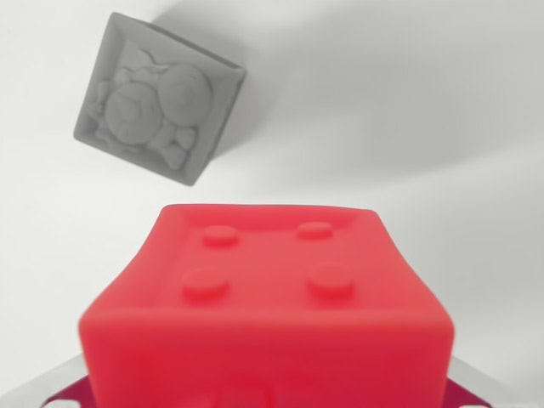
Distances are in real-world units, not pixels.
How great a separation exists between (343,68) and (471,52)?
0.064m

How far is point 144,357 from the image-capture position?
0.223ft

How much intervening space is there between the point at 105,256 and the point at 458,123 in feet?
0.688

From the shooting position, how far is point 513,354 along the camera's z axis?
27.4 centimetres

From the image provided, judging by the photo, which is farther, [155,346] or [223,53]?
[223,53]

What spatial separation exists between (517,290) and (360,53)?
168 mm

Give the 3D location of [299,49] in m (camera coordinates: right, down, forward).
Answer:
(0.010, -0.078, 0.217)

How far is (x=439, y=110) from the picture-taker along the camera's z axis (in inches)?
8.91

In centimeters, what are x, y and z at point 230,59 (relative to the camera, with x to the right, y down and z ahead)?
(-2.5, -7.4, 21.8)

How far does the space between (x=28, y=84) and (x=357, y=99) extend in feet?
0.554

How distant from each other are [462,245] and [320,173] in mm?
94

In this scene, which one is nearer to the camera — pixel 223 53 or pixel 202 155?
pixel 202 155

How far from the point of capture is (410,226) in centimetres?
24.6

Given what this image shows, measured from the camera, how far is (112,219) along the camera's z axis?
0.801 ft

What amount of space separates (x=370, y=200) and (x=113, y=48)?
148 millimetres

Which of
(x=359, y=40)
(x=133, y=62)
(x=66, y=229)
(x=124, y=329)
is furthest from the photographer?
(x=66, y=229)

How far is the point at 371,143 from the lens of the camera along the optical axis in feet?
0.759

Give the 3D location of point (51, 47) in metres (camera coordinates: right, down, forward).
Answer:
(-0.114, -0.079, 0.216)

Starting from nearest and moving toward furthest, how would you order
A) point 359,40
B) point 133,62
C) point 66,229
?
1. point 133,62
2. point 359,40
3. point 66,229

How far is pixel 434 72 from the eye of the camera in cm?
22.1

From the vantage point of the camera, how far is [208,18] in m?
0.212

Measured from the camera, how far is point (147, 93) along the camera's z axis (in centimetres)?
17.6
